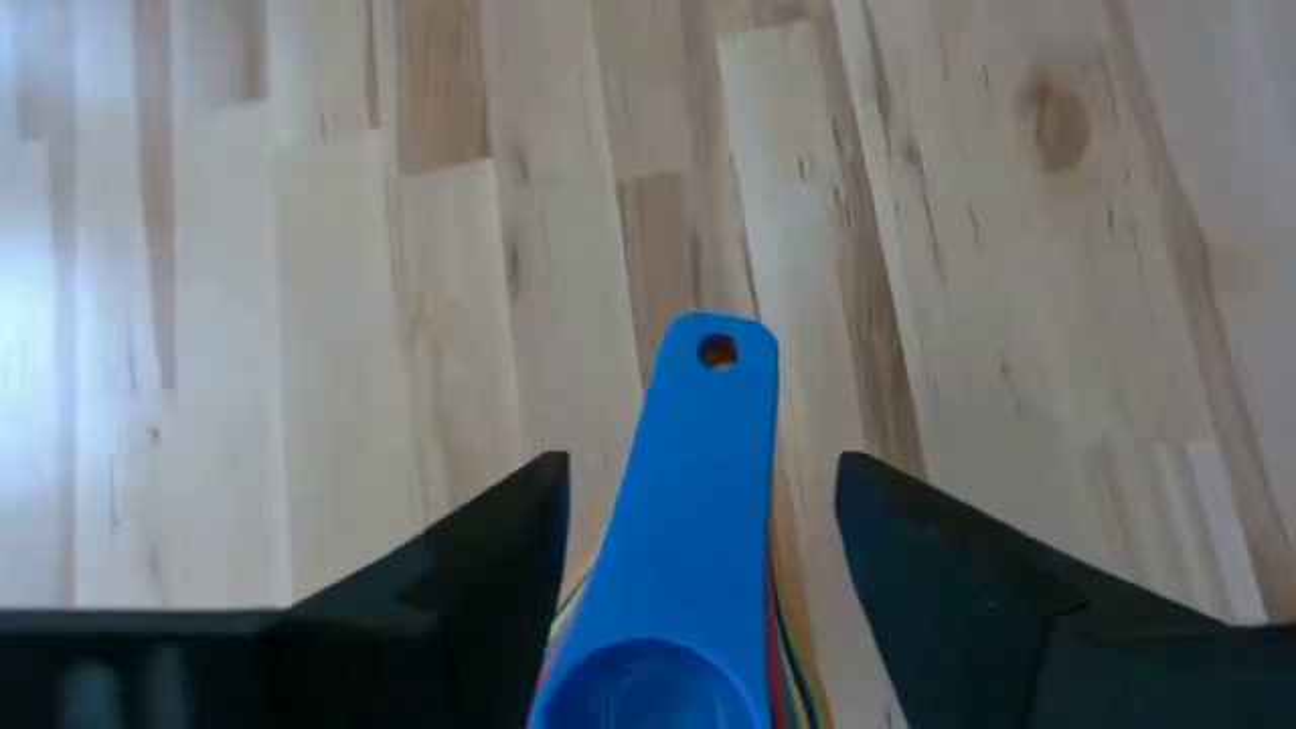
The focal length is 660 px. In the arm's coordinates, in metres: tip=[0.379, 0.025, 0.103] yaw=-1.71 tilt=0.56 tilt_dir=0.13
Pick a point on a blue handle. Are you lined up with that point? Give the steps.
Blue handle: at (697, 476)
Where the gripper would land: (727, 487)
Error right in the picture ≈ -0.006 m
Error up in the picture ≈ 0.003 m
Picture right, in the arm's axes = (cos(yaw), sin(yaw)) = (cos(-1.71), sin(-1.71)) = (-0.139, -0.990)
Picture up, in the arm's axes = (-sin(yaw), cos(yaw)) = (0.990, -0.139)
Move = error right × picture right + error up × picture up = -0.006 × (-0.139, -0.990) + 0.003 × (0.990, -0.139) = (0.004, 0.006) m
Target = tip + move = (0.379, 0.025) + (0.004, 0.006) = (0.383, 0.031) m
Length of the move = √(0.004² + 0.006²) = 0.007 m
Lined up (within 0.02 m)? 0.007 < 0.02, so yes
